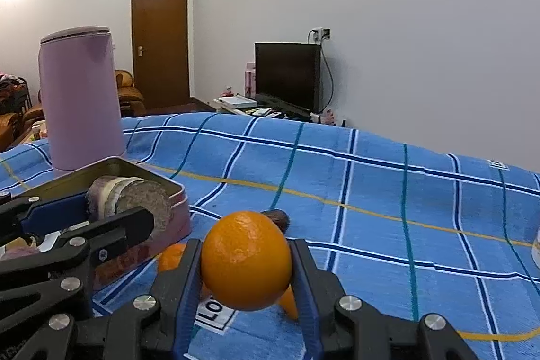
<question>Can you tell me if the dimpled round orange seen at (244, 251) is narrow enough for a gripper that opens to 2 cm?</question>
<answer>no</answer>
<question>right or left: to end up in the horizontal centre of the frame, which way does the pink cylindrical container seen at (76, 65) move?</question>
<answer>right</answer>
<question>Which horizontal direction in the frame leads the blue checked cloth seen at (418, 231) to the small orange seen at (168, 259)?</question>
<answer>left</answer>
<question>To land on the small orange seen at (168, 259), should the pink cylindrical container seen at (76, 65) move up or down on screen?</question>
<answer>down</answer>
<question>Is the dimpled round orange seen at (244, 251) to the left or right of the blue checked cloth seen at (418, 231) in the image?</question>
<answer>left</answer>
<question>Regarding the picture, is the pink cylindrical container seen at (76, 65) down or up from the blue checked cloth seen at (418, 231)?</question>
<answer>up</answer>
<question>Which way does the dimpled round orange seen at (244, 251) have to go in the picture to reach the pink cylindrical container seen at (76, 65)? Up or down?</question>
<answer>up</answer>
